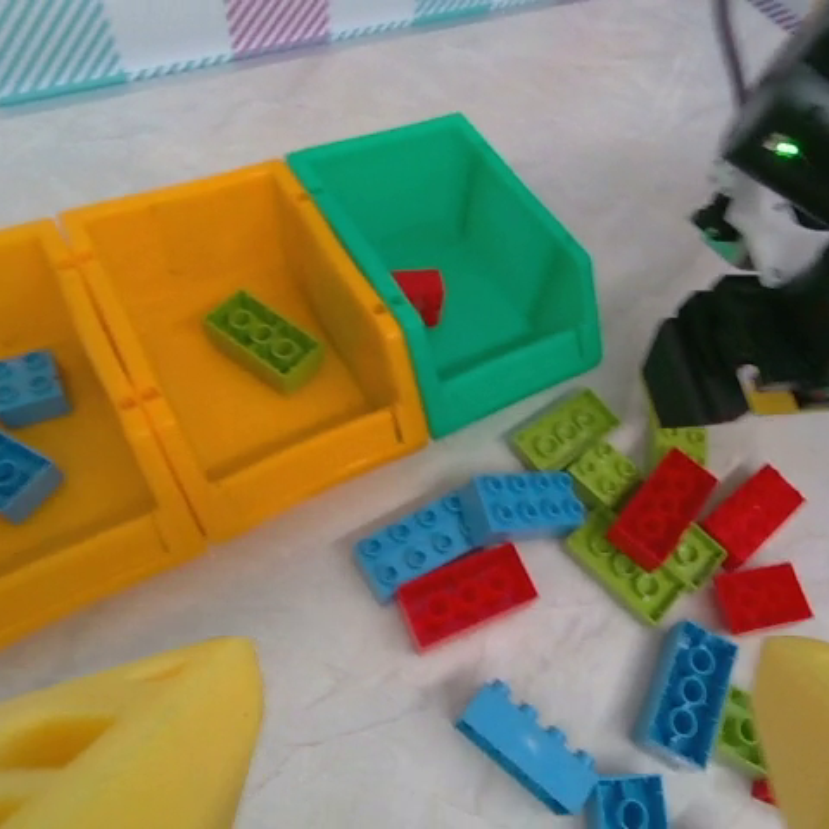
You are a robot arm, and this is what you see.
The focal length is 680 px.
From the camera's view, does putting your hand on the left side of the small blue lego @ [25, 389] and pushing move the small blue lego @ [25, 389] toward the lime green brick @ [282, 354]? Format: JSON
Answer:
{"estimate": "yes"}
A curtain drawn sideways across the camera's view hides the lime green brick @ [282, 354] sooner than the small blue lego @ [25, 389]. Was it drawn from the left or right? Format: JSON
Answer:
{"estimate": "right"}
